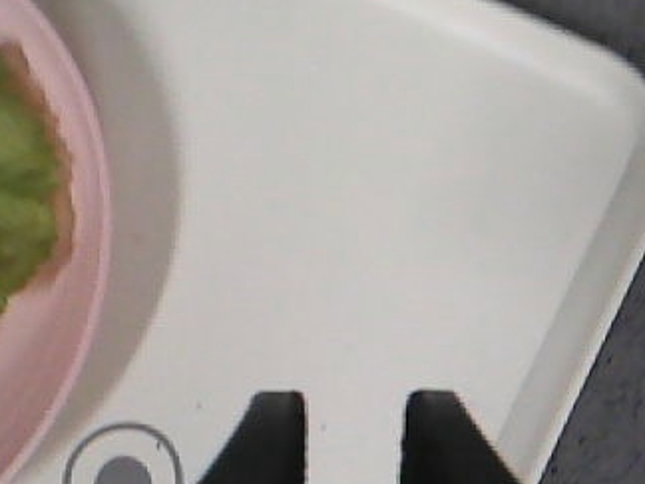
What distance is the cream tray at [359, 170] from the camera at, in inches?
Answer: Approx. 11.8 in
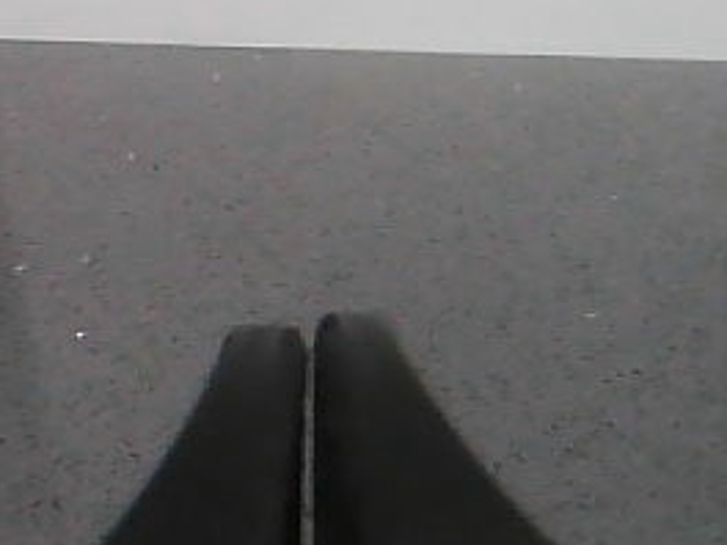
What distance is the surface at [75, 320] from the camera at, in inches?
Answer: Approx. 17.1 in
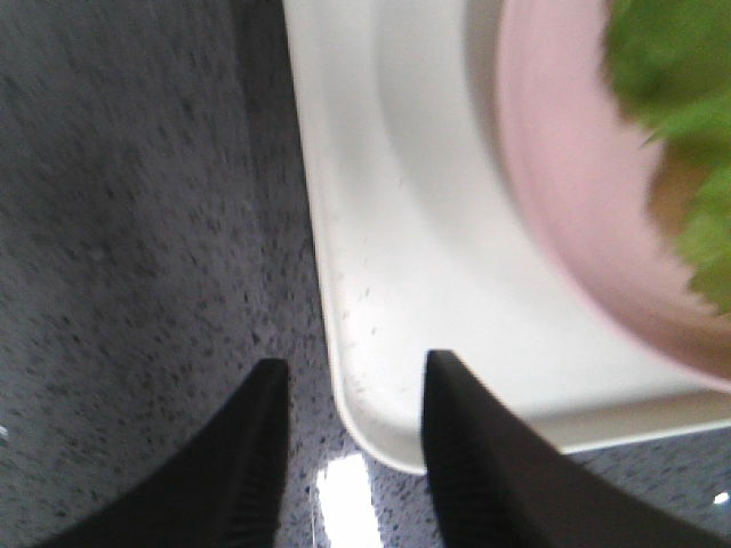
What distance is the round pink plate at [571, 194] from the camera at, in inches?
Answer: Approx. 7.8 in
